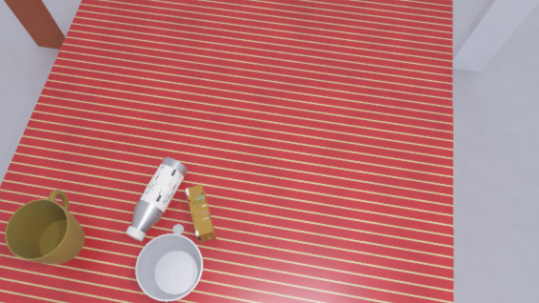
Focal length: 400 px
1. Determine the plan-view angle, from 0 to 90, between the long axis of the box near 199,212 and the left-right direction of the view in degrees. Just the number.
73
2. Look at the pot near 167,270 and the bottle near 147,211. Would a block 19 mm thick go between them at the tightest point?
Yes.
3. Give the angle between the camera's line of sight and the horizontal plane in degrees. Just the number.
64
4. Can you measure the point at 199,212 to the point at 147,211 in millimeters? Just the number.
87
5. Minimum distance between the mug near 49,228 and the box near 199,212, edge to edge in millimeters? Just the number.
181
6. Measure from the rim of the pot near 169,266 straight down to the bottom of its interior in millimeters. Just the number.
56
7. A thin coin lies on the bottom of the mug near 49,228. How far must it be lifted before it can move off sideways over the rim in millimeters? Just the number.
81
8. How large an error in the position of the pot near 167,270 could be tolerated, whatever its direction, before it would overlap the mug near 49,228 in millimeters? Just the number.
109
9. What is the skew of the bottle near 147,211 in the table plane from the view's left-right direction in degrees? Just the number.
66
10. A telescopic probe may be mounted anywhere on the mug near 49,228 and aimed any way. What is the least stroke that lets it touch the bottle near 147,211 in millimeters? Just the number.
73
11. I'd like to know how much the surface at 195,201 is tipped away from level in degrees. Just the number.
0
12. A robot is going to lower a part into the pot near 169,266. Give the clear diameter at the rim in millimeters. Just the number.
98
